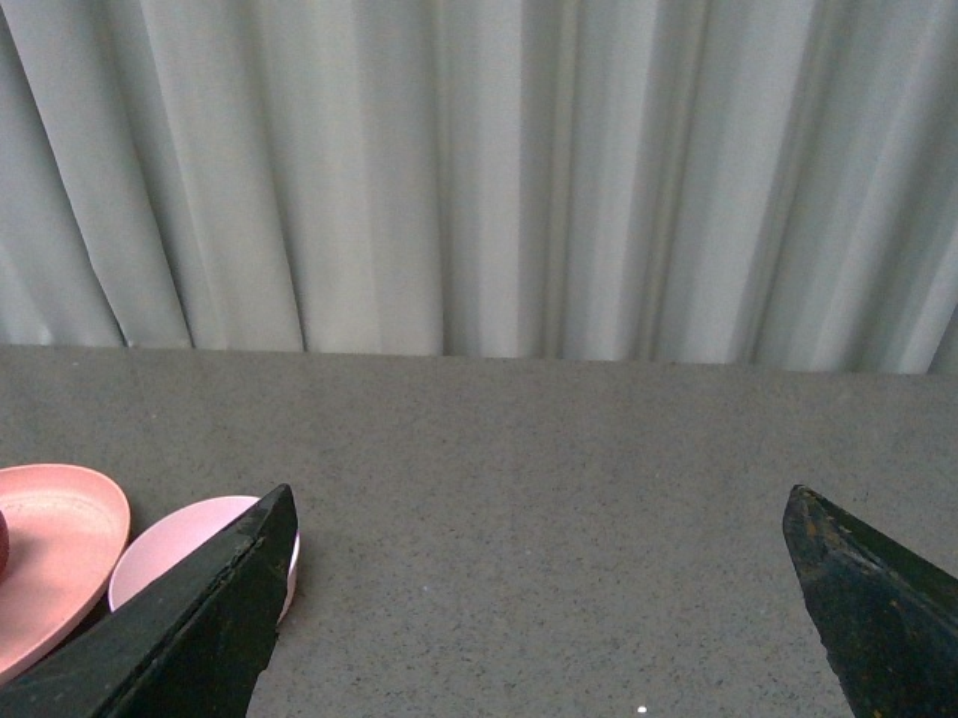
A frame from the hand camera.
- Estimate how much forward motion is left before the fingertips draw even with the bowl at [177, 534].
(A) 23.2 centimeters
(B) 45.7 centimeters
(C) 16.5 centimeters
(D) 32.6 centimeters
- A
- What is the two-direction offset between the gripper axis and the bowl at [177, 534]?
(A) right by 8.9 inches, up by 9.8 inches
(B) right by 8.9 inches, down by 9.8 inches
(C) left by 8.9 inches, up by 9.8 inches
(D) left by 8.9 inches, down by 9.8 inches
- D
